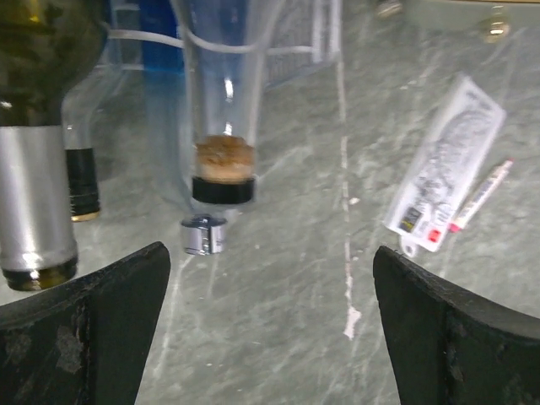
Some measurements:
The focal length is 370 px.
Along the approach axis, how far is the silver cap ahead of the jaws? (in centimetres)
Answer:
6.8
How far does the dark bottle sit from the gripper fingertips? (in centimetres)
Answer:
11.2
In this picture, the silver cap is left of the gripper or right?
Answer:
left
